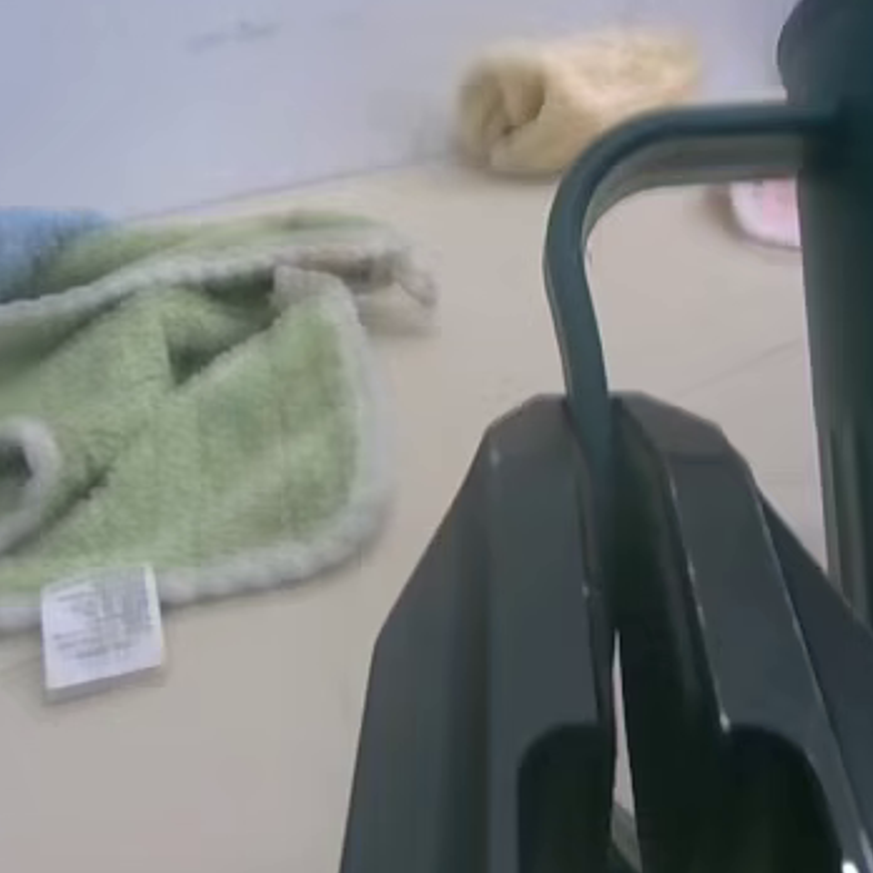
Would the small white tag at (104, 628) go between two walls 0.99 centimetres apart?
Nope
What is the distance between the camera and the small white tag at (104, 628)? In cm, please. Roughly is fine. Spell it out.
Twenty-one centimetres
